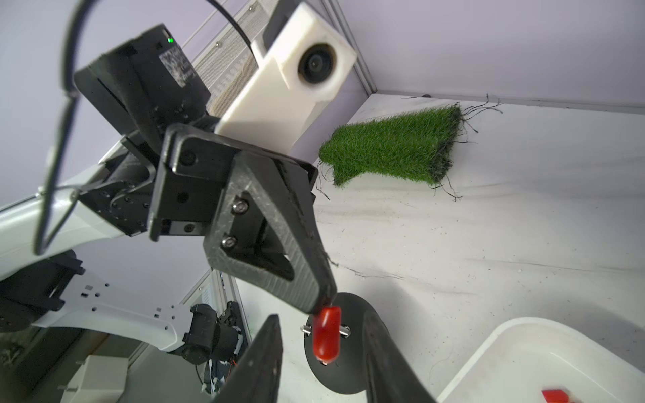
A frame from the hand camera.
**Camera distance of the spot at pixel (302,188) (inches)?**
5.2 in or so.

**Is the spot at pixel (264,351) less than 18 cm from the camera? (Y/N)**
Y.

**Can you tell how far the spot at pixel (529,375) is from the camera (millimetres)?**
Its depth is about 253 mm.

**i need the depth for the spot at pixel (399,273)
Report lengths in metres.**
About 0.399 m from the camera.

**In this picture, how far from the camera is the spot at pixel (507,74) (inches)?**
Estimated at 17.5 in.

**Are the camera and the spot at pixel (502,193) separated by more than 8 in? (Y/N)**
Y.

